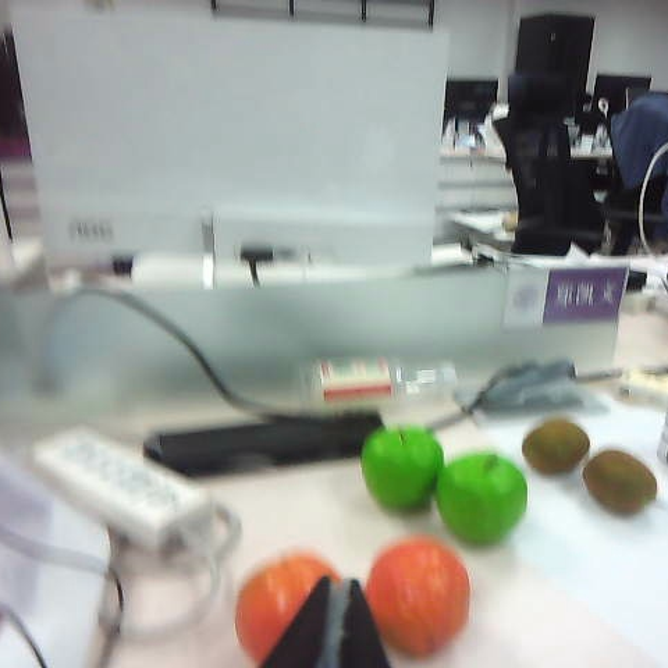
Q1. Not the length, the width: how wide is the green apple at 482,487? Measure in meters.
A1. 0.076 m.

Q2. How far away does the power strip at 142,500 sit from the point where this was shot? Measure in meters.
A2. 0.530 m.

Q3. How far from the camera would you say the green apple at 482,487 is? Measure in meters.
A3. 0.529 m.

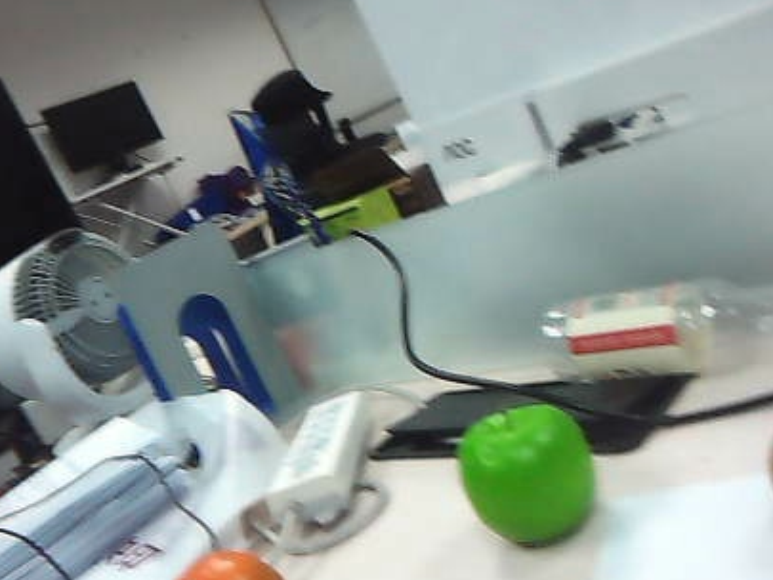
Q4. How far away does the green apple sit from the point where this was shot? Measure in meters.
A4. 0.493 m.

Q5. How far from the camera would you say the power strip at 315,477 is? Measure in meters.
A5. 0.659 m.

